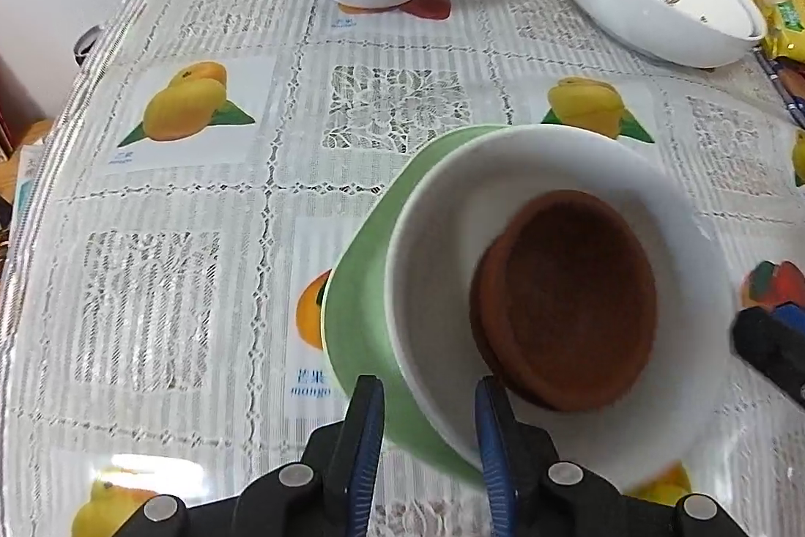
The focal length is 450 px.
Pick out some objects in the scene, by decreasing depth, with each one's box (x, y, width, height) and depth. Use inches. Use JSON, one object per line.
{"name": "green plate", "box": [322, 125, 180, 361], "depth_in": 6.0}
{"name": "brown clay bowl", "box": [470, 190, 186, 222], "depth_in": 5.6}
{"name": "white bowl", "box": [385, 125, 347, 366], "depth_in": 5.4}

